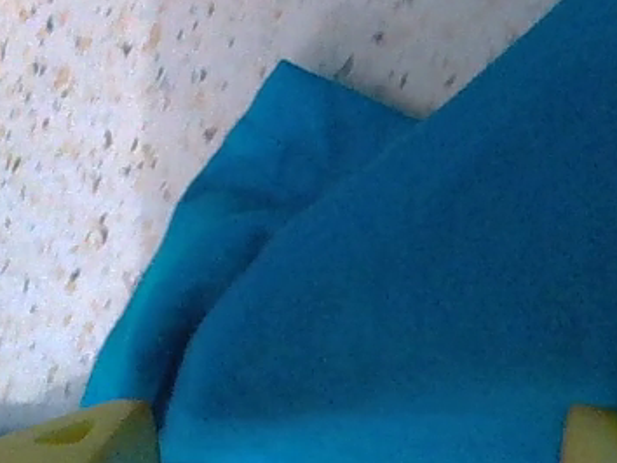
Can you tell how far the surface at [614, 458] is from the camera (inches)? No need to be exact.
3 inches
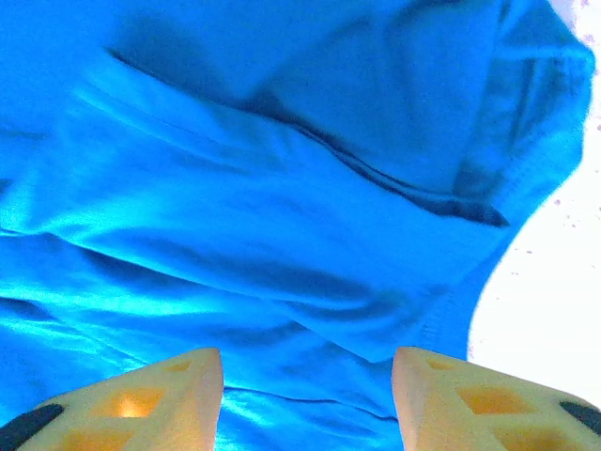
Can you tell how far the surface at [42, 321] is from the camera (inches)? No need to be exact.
7 inches
